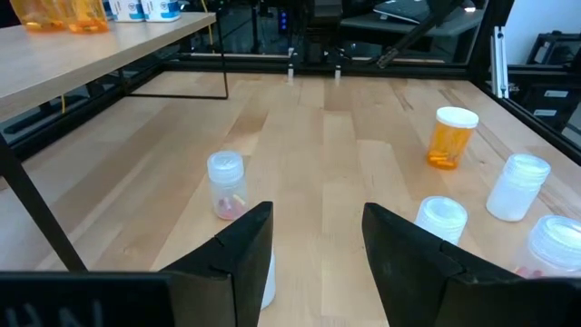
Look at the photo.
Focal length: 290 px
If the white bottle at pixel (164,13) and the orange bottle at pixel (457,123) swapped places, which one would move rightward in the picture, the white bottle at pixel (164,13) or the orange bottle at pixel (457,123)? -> the white bottle
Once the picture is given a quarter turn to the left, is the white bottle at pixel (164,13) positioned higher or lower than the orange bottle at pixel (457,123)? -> lower
